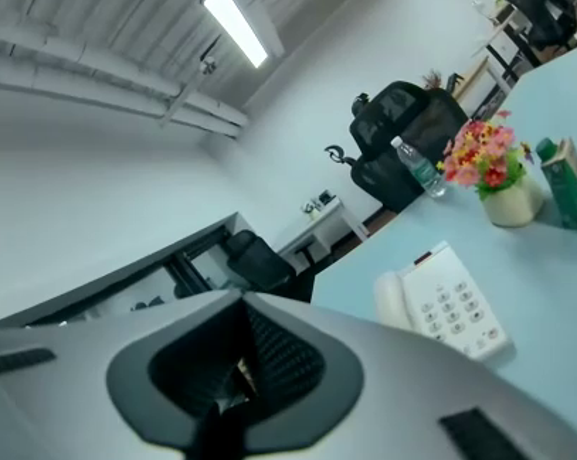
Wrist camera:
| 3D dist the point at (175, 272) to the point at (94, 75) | 1.82 m |
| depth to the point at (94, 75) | 0.90 m |
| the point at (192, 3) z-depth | 1.18 m |
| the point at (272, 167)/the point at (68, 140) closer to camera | the point at (68, 140) |
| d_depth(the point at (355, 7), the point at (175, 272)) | 0.43 m |
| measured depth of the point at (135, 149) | 1.72 m |
